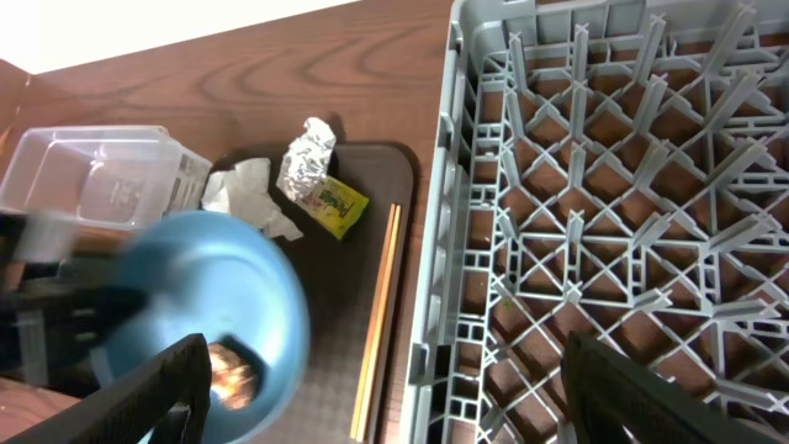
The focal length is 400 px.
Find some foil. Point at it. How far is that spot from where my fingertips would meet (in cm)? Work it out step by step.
Where the fingertips would meet: at (389, 366), depth ≈ 9.5 cm
Foil: at (305, 160), depth ≈ 47.5 cm
Forward = object depth − fingertip depth = 47.5 − 9.5 = 38.0 cm
Right of the fingertips ≈ -10.1 cm
Down from the fingertips ≈ -10.5 cm
Straight-line distance = √(forward² + right² + down²) = √(38.0² + (-10.1)² + (-10.5)²) = 40.7 cm
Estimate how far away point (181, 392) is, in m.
0.081
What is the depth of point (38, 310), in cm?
28.6
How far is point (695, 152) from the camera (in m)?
0.341
